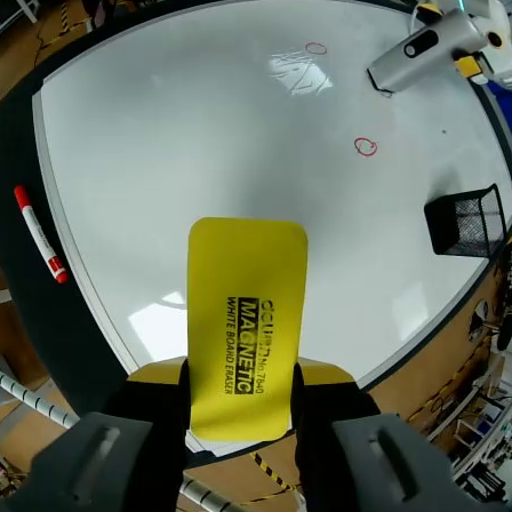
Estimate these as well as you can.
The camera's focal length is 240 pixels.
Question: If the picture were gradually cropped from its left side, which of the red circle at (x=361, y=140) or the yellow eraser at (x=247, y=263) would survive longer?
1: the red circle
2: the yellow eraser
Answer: 1: the red circle

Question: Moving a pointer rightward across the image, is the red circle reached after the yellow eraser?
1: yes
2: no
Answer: 1: yes

